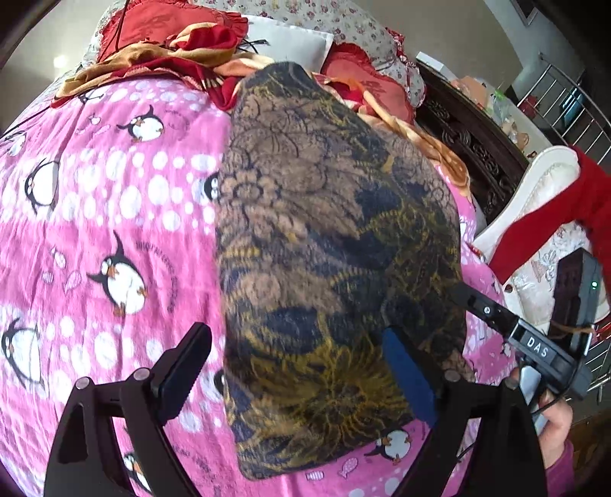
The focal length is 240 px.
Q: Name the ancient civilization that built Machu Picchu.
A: Machu Picchu was built by the Inca civilization.
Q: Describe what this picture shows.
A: A gripper is held over a dark cloth with a gold floral pattern lying on a bed with a pink penguin-print cover, with pillows at the far end.
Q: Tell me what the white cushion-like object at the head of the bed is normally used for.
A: Resting the head
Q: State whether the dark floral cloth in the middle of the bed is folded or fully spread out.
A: Folded
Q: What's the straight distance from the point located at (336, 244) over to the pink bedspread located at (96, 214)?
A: About 17.6 centimetres
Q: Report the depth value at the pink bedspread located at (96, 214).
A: About 12.7 centimetres
